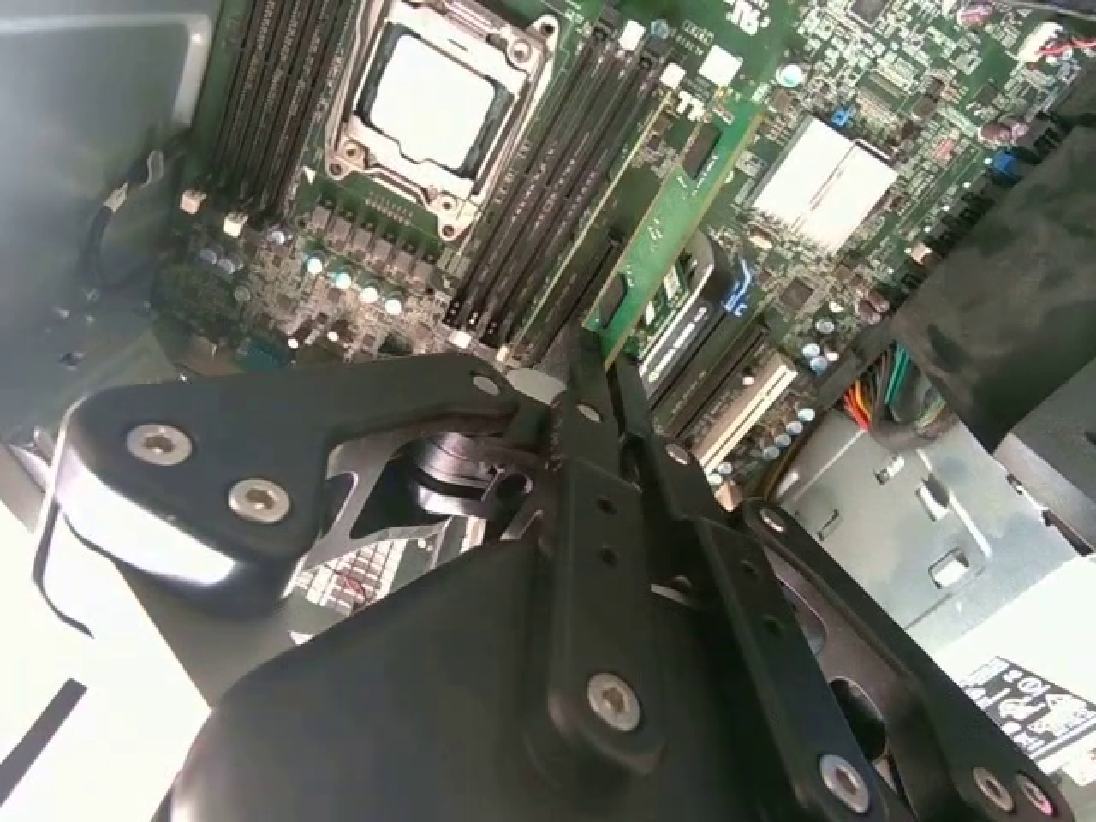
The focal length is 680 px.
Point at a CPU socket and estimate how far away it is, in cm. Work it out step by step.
Pixel: (447, 81)
Endpoints: (344, 80), (523, 135)
Apparent size = sqrt((523 - 344)^2 + (135 - 80)^2) = 187 px
True size: about 7.7 cm
Distance from the camera = focal length * true size / apparent size = 680 * 7.7 / 187 = 28.0 cm
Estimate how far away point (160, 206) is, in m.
0.31
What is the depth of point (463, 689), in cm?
6.8
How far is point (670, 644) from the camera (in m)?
0.09
